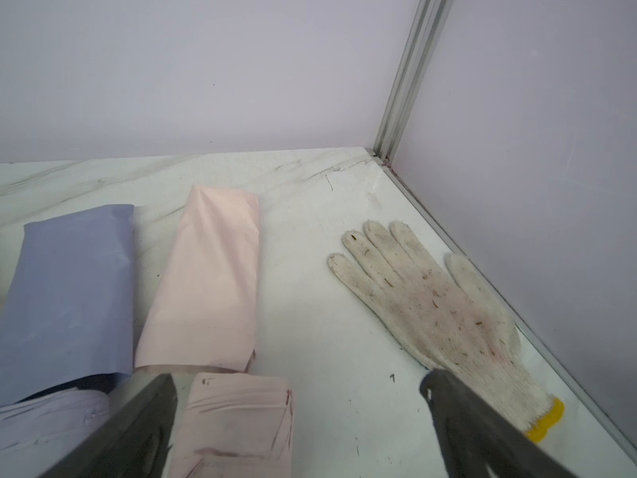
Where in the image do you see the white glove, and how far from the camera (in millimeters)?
(440, 314), 272 millimeters

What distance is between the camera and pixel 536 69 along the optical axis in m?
0.284

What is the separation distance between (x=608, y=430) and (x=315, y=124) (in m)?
0.469

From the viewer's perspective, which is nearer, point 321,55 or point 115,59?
point 115,59

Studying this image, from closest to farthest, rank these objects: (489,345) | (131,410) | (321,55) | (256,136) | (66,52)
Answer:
(131,410) < (489,345) < (66,52) < (321,55) < (256,136)

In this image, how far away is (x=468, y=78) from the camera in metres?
0.349

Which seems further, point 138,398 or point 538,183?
point 538,183

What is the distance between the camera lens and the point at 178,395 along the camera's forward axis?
0.596 feet

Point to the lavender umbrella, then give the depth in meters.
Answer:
[26, 426], 0.121 meters

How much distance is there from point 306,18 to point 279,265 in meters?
0.311

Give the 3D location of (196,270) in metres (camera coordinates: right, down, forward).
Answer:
(-0.107, 0.025, 0.228)

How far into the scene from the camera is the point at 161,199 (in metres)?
0.314

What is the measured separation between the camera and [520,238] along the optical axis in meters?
0.312

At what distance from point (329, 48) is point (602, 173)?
0.342 metres

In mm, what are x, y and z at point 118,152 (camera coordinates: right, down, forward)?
(-291, -117, 368)

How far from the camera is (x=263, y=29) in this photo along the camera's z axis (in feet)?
1.133

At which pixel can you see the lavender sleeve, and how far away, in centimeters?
[65,288], 18.4 centimeters

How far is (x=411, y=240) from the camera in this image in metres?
0.348

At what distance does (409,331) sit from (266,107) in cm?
35.3

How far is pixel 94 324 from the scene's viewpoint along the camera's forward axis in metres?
0.170
